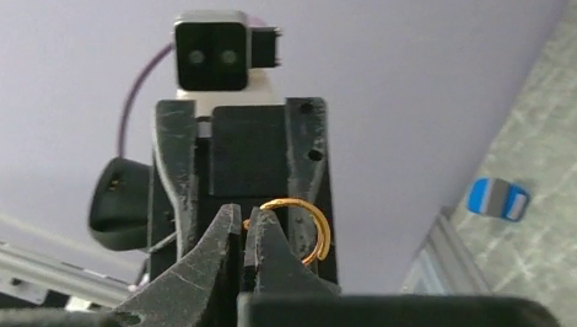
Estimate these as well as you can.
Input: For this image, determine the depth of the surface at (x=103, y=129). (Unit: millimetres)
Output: about 776 millimetres
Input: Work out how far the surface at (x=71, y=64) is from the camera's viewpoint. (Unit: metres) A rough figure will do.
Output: about 0.74 metres
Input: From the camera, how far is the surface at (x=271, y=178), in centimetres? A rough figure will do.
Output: about 27 centimetres
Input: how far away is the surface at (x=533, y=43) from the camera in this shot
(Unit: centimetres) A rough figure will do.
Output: about 71 centimetres
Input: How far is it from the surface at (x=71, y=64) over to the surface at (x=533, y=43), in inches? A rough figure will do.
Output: about 25 inches
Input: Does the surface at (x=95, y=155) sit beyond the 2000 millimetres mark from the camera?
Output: no
